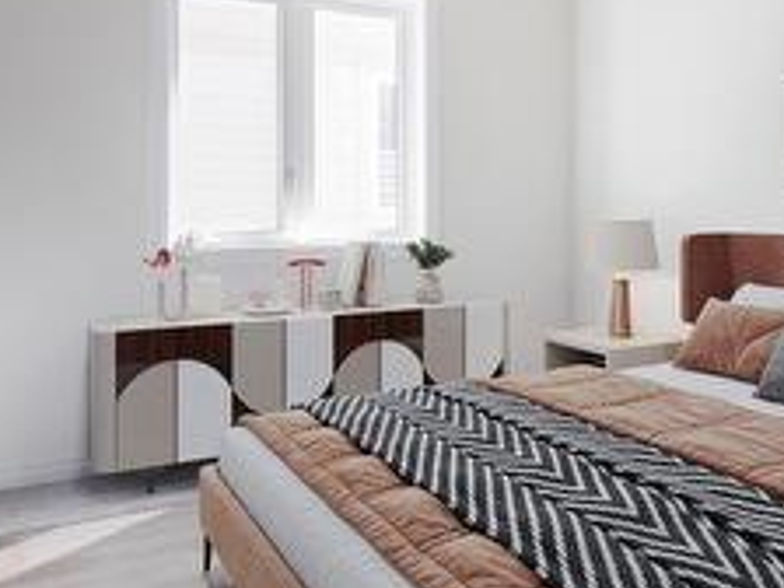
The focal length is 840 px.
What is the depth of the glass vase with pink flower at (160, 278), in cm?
368.9
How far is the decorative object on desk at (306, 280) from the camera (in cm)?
401.8
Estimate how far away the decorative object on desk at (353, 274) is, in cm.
405.1
